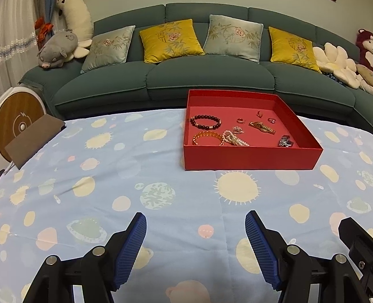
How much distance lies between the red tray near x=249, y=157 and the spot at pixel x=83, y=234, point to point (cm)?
Somewhere around 27 cm.

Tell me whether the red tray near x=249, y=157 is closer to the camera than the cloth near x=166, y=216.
no

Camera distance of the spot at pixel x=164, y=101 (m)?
About 0.97 m.

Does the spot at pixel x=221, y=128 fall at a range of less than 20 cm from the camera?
no

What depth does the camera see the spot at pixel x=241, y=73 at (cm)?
I'd estimate 86 cm.

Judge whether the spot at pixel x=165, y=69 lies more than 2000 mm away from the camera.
no

